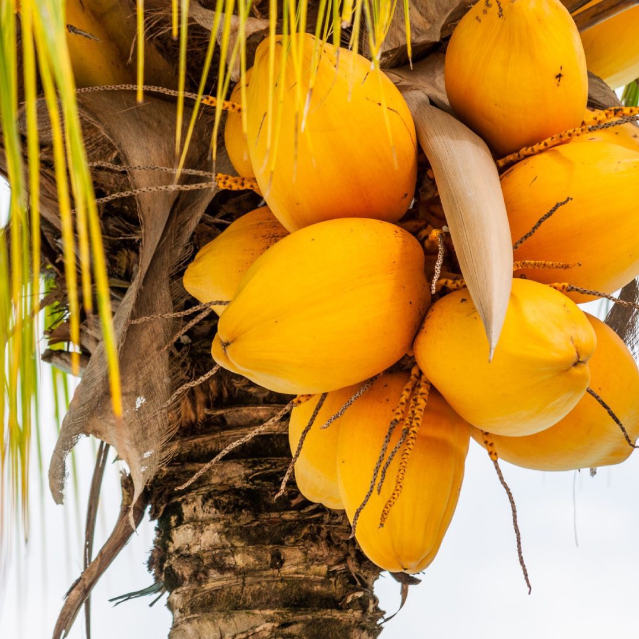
**Question:** The yellow coconut at pixel (325, 307): how long?
**Answer:** close to 23cm

**Question:** How broad is the yellow coconut at pixel (325, 307)?
**Answer:** Somewhere near 16cm.

**Question:** Let me know the depth of the yellow coconut at pixel (325, 307).
**Answer:** The depth is 151cm.

